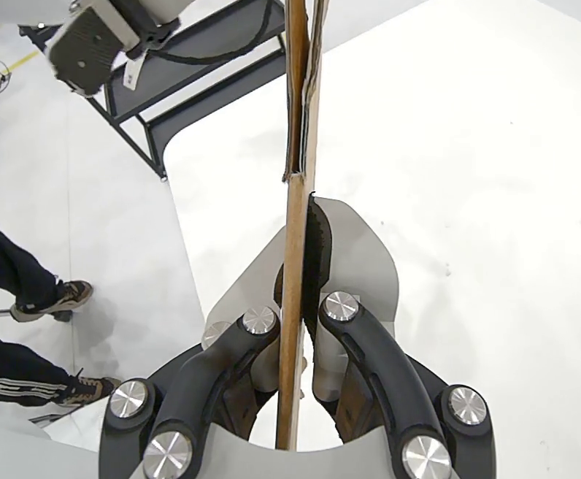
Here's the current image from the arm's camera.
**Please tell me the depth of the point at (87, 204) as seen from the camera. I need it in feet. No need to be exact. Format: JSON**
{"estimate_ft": 5}

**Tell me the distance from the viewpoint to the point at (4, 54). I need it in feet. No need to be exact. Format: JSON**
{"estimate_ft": 9}

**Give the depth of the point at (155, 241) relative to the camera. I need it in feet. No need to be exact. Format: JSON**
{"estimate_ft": 4}

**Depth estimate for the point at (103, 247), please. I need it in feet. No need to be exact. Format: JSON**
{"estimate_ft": 4}

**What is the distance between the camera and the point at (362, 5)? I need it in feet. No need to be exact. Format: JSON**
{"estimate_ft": 6}

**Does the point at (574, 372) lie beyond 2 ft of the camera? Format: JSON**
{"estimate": false}

